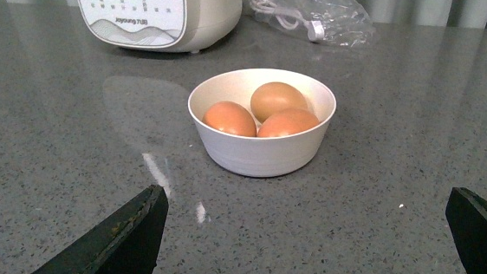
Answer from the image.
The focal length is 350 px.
How much space is there between your fingertips and the egg at (230,118)? Give it in inches. Return JSON.

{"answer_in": 6.8}

Please report the left/right offset of the white bowl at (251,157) from the gripper. Give it in inches. Return JSON. Use signs: + is right.

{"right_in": -0.9}

How far does the arm still need to advance before the fingertips are even with the white bowl? Give it in inches. Return JSON.

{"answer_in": 4.9}

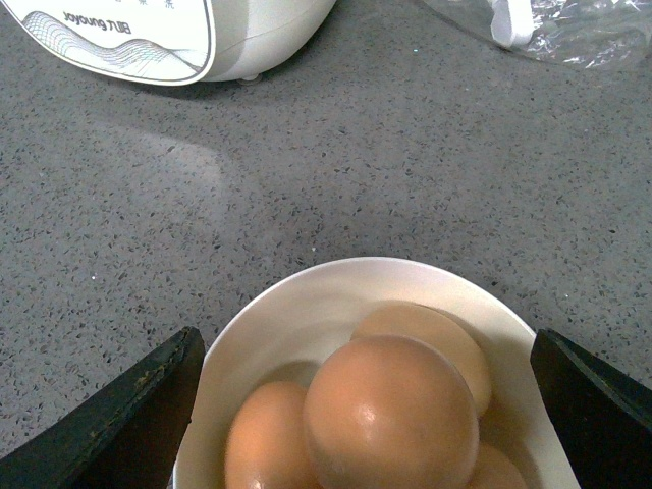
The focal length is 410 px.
How much space is there between your fingertips and the white bowl at (288,330)? Give it in inches. Return JSON.

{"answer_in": 2.1}

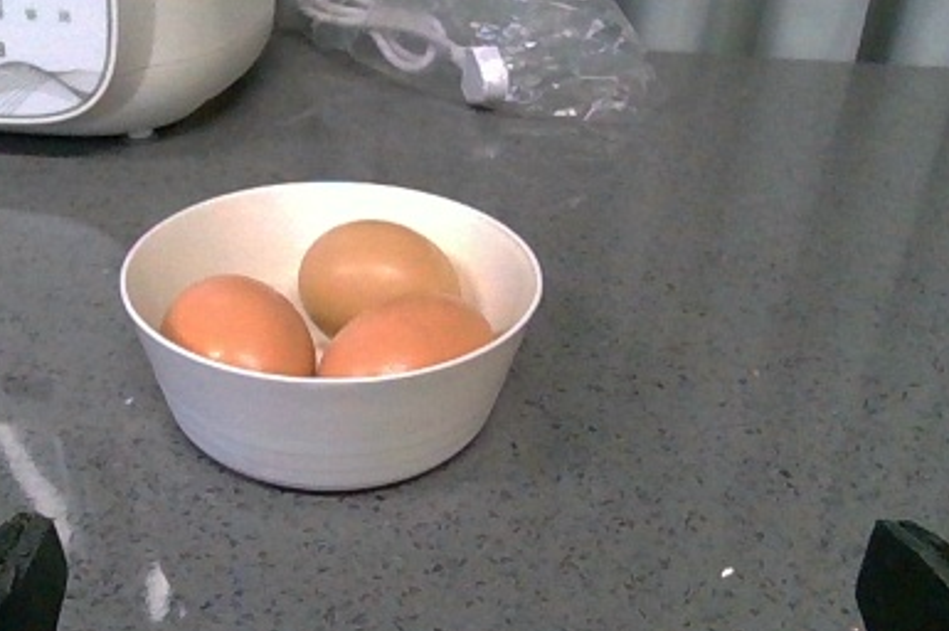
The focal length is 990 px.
How much space is there between your fingertips and the egg at (228,319)? Give it in inches. Return JSON.

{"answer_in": 6.9}

